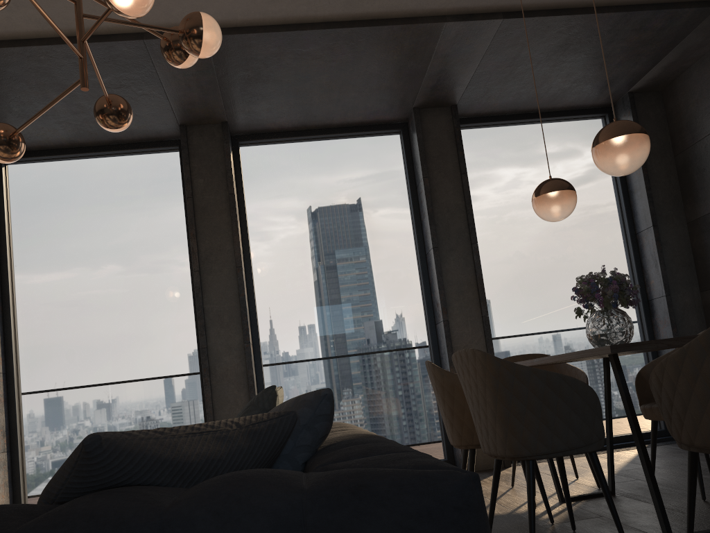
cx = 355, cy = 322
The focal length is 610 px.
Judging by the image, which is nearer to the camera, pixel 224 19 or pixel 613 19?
pixel 224 19

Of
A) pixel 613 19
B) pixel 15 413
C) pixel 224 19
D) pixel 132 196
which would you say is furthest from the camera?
pixel 132 196

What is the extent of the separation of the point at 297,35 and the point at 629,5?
88.0 inches

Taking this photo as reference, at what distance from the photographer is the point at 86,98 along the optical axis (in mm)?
4334

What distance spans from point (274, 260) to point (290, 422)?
386cm

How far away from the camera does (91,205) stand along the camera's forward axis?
16.6 ft

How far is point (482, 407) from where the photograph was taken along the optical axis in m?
2.43

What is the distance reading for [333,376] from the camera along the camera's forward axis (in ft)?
16.6

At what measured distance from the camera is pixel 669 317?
16.7 feet

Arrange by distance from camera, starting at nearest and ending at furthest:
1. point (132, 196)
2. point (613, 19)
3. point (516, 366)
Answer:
point (516, 366)
point (613, 19)
point (132, 196)

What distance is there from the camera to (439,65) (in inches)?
177

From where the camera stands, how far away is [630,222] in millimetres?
5439

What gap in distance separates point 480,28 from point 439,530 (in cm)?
397

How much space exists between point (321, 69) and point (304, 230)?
134 centimetres

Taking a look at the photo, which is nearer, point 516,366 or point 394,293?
point 516,366

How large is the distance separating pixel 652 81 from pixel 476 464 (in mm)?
3532

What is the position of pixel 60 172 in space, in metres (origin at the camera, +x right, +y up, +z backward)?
(-2.43, 1.24, -5.06)

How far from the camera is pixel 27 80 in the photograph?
4023 millimetres

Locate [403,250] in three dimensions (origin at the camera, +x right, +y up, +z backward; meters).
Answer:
(0.41, 0.62, -5.25)

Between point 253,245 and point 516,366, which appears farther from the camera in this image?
point 253,245

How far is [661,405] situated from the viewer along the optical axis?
2.11 m

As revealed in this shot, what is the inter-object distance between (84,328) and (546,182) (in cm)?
367

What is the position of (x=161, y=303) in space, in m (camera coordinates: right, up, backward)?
(-1.58, 0.16, -5.00)
